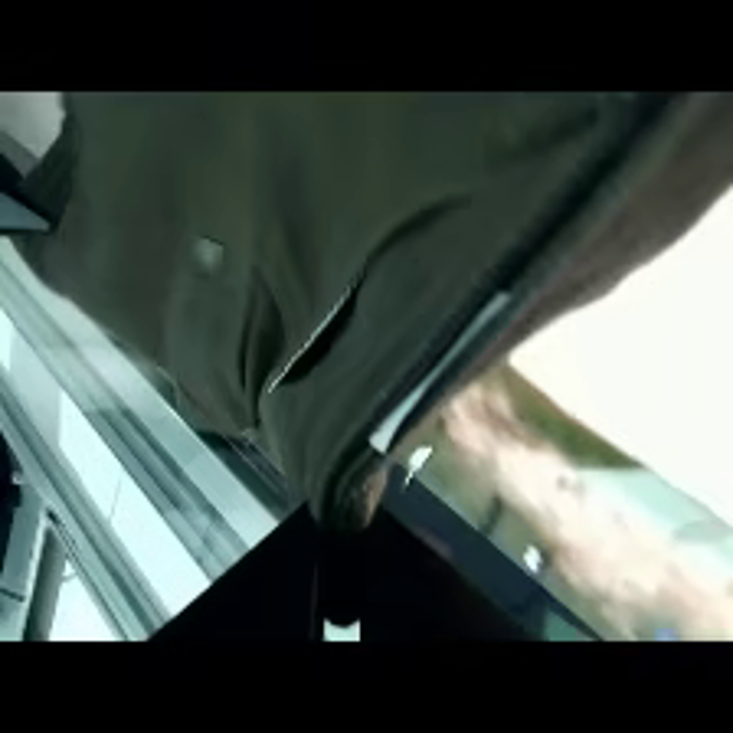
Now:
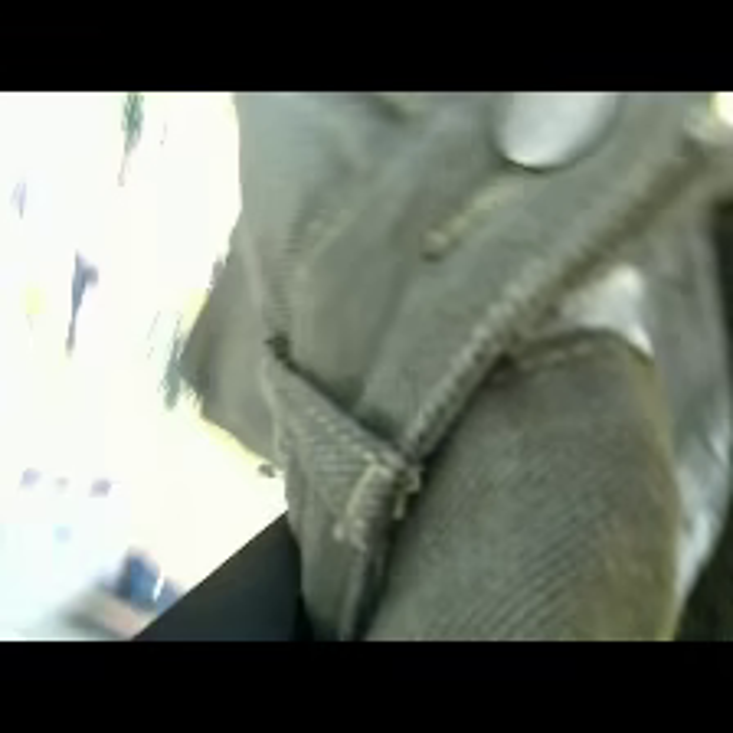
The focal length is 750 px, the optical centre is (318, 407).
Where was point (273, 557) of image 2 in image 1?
on the gripper
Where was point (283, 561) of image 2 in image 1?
on the gripper
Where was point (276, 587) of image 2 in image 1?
on the gripper
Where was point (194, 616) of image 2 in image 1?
on the gripper
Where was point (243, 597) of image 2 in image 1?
on the gripper
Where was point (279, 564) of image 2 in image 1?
on the gripper
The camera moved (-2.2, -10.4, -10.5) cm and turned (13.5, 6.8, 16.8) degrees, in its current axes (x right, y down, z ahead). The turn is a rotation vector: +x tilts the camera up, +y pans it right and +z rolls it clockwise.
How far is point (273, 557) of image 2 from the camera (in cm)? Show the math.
In image 1: it moves with the camera, so can't triangulate
Estimated depth: about 13.0 cm
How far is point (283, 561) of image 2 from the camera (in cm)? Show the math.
In image 1: it moves with the camera, so can't triangulate
Estimated depth: about 12.8 cm
